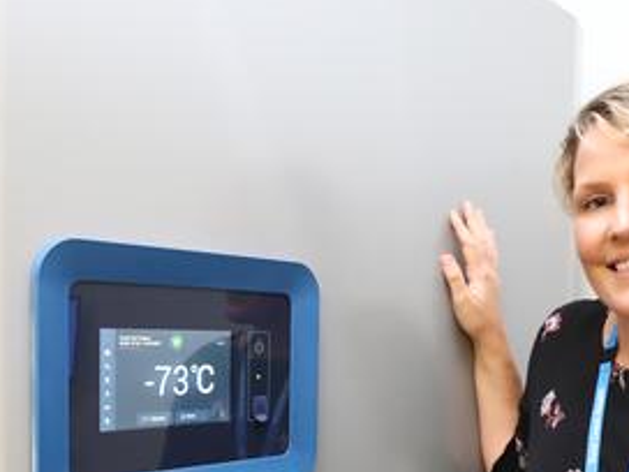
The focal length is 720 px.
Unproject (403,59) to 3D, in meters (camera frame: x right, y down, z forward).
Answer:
(0.10, -0.21, 0.93)

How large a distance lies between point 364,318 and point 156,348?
0.30m

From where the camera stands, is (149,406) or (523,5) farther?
(523,5)

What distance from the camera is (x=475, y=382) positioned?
42.6 inches

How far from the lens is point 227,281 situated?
0.69m

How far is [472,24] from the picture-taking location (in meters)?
1.05

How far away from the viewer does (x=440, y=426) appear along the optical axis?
3.23 ft

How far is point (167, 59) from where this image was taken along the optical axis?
2.16 ft

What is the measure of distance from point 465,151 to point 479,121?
2.3 inches

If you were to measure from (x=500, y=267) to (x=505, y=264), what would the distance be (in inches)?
0.8

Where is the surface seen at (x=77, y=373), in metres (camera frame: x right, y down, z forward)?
(-0.20, 0.11, 0.57)

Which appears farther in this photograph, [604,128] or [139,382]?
[604,128]

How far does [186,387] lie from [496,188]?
2.05ft

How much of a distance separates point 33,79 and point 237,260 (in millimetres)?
246

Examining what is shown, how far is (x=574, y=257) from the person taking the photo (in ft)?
4.43

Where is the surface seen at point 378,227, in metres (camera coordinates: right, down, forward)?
(0.07, -0.01, 0.89)

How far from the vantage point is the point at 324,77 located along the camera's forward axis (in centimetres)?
82

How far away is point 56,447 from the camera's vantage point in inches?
21.2

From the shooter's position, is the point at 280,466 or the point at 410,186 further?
the point at 410,186

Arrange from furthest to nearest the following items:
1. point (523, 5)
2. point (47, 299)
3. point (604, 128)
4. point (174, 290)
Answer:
point (523, 5), point (604, 128), point (174, 290), point (47, 299)

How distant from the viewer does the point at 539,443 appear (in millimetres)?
930

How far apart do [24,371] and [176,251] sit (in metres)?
0.17

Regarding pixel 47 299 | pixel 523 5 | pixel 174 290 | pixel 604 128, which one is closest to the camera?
pixel 47 299
